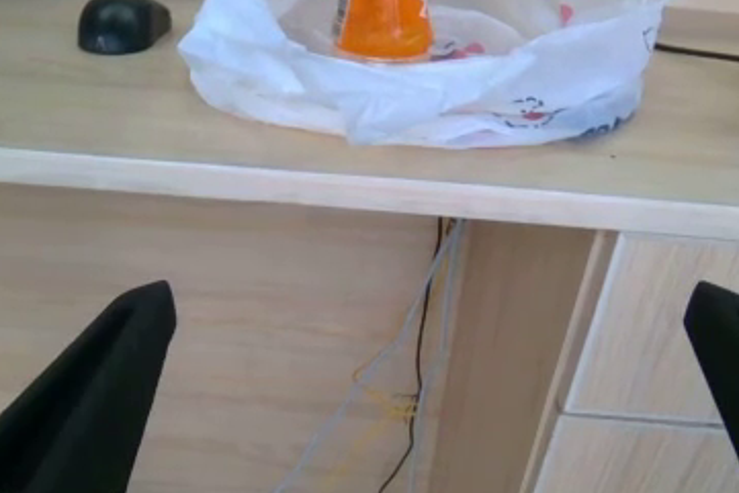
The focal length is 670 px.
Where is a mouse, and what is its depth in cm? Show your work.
Position in the image: (125, 21)
Endpoints: (78, 23), (170, 23)
Size in pixels = 170 - 78 = 92 px
Real size: about 6.5 cm
Depth = focal length * real size / size in pixels = 670 * 6.5 / 92 = 47.3 cm
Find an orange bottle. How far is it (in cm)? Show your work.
Position in the image: (383, 23)
Endpoints: (338, 5), (426, 5)
Size in pixels = 426 - 338 = 88 px
Real size: about 5.8 cm
Depth = focal length * real size / size in pixels = 670 * 5.8 / 88 = 44.2 cm
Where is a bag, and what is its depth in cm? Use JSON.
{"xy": [543, 11], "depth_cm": 48.8}
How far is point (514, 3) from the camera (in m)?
0.496
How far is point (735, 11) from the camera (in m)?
0.689
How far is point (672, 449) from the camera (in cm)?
44.8
